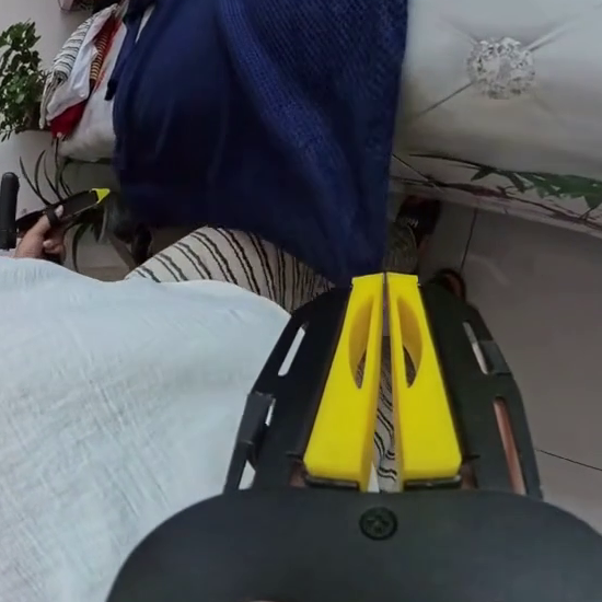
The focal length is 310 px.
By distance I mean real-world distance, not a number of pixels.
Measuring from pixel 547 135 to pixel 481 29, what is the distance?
74 mm

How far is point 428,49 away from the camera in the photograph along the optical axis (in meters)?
0.132

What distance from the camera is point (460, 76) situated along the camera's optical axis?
129mm

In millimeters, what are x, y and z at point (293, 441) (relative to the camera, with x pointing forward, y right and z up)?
(68, -2, -32)

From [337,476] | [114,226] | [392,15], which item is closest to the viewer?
[337,476]

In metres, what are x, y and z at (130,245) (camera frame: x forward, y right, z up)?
(1.546, -0.931, 0.280)

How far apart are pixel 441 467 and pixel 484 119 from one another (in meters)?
0.187

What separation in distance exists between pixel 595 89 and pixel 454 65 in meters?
0.080

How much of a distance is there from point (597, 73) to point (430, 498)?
192 millimetres

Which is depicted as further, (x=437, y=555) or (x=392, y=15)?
(x=392, y=15)

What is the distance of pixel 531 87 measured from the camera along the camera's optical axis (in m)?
0.105

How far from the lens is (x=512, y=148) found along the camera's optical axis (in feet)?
0.496

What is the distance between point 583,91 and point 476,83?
2.37 inches

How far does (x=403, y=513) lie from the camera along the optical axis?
1.77 inches

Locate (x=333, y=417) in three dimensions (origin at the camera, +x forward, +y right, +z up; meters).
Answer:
(0.071, 0.007, -0.028)

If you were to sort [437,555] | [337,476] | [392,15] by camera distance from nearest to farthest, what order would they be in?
1. [437,555]
2. [337,476]
3. [392,15]

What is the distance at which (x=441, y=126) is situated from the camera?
16.6 centimetres

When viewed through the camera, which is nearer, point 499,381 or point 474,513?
point 474,513

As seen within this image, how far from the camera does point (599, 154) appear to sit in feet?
0.359

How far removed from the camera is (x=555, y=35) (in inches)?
3.24

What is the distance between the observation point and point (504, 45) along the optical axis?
104mm

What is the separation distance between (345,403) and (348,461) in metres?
0.015

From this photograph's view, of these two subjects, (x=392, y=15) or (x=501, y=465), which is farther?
(x=392, y=15)
